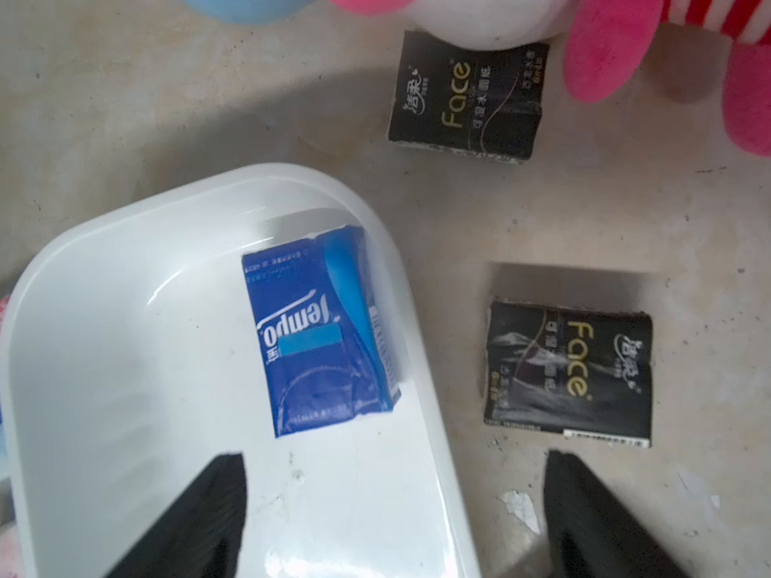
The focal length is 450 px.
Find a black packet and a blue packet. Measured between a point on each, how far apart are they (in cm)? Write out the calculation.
Black packet: pixel (465, 105), depth: about 18.9 cm
Blue packet: pixel (322, 345), depth: about 18.1 cm
Gap across the image: about 10.9 cm
Depth gap = 18.9 - 18.1 = 0.8 cm
Total distance = sqrt(gap across the image^2 + depth gap^2) = sqrt(10.9^2 + 0.8^2) = 10.9 cm
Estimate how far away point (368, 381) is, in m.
0.178
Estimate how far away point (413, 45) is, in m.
0.195
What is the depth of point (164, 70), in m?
0.242
